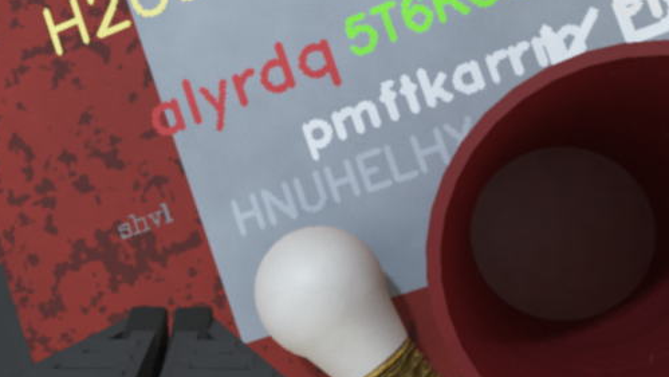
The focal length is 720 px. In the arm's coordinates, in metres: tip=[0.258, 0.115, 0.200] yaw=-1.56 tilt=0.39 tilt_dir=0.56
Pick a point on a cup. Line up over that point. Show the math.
Cup: at (605, 259)
Spot straight below the gripper: (298, 263)
Offset right in the picture ~ 0.093 m
Offset up in the picture ~ 0.000 m
Picture right, in the arm's axes = (cos(yaw), sin(yaw)) = (cos(-1.56), sin(-1.56)) = (0.011, -1.000)
Picture up, in the arm's axes = (-sin(yaw), cos(yaw)) = (1.000, 0.011)
Move = offset right * picture right + offset up * picture up = 0.093 * (0.011, -1.000) + 0.000 * (1.000, 0.011) = (0.001, -0.093) m
Goal = tip + move = (0.258, 0.115) + (0.001, -0.093) = (0.259, 0.022) m
Length of the move = sqrt(0.001**2 + (-0.093)**2) = 0.093 m
Lined up before moving (within 0.02 m)? 0.093 >= 0.02, so no
